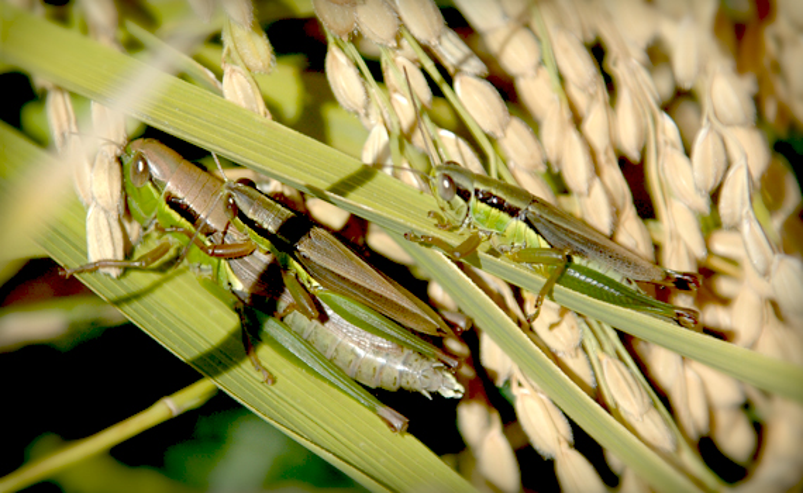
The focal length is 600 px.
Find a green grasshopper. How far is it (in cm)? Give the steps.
Location: (251, 255)
Endpoints: (124, 179), (454, 359)
Size in pixels = √((454 - 124)² + (359 - 179)²) = 376 px
True size ≈ 3.6 cm
Distance = focal length · true size / size in pixels = 600 · 3.6 / 376 = 5.7 cm
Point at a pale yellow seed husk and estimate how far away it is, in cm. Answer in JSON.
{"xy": [629, 126], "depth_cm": 5.4}
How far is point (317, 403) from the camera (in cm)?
5.0
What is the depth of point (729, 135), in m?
0.05
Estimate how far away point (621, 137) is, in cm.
5.4
